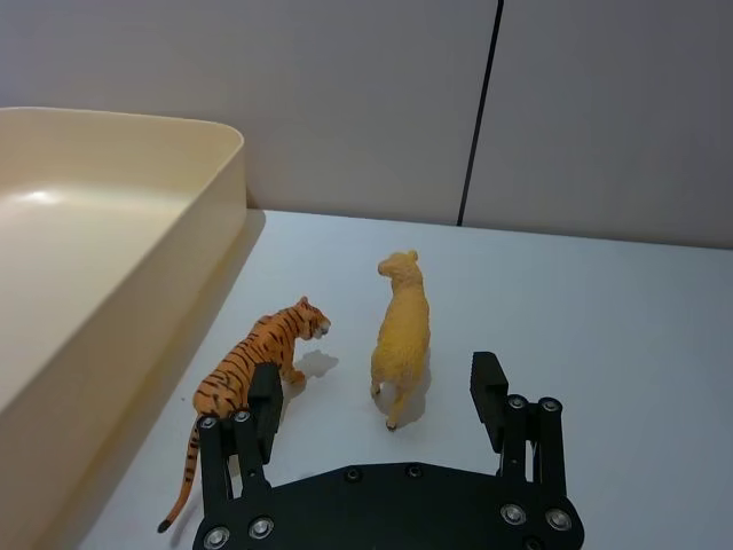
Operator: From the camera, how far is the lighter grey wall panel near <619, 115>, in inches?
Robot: 13.6 in
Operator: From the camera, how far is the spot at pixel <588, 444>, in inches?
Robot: 9.8 in
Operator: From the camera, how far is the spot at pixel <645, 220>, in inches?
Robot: 15.8 in
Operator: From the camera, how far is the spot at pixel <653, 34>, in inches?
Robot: 12.2 in
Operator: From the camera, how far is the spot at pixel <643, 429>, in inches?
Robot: 10.1 in
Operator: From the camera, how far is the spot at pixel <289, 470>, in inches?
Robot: 9.1 in
